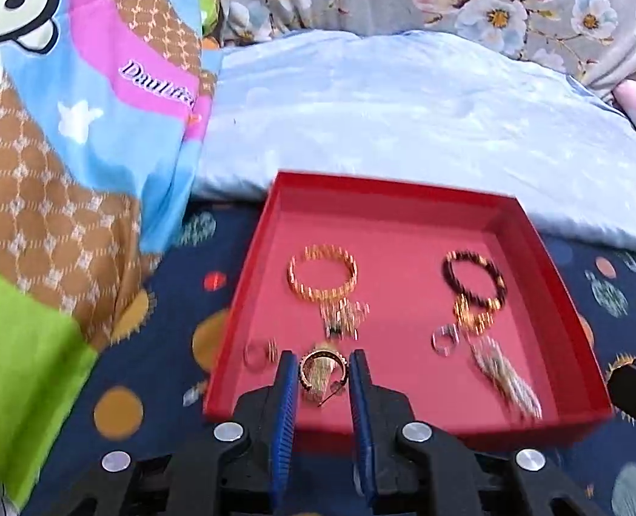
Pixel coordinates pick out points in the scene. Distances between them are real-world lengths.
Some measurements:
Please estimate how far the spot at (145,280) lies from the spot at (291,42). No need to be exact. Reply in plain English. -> Measured in 3D, the distance from the spot at (145,280) to the spot at (291,42) is 78 cm.
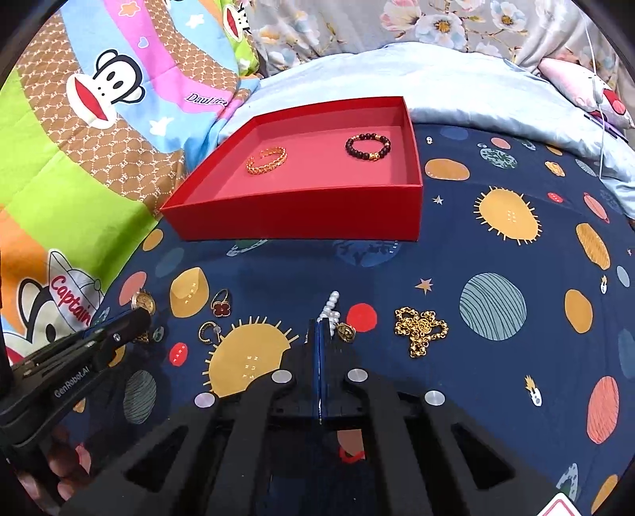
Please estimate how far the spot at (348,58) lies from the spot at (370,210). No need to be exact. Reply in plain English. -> Measured in 3D, the distance from the spot at (348,58) to the spot at (370,210) is 97 cm.
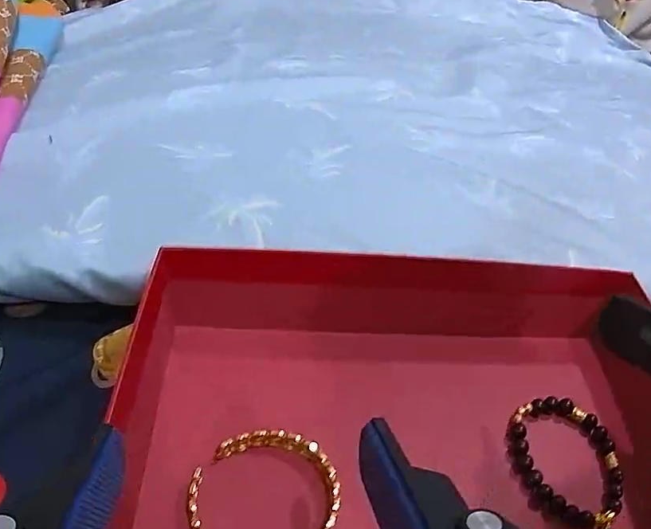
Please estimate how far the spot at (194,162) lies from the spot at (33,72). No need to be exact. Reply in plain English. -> Measured in 3D, the distance from the spot at (194,162) to the spot at (33,72) is 24 cm.
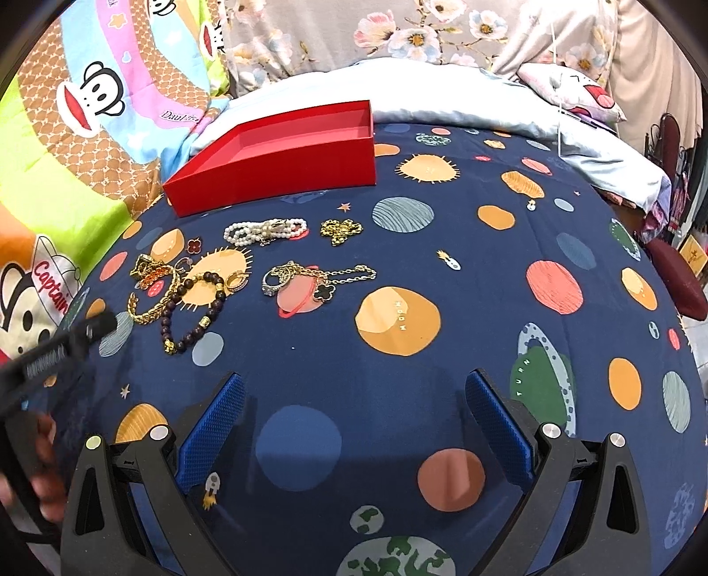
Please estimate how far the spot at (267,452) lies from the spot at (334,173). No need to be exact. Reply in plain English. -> Measured in 3D, the distance from the spot at (267,452) to the spot at (334,173) is 23 cm.
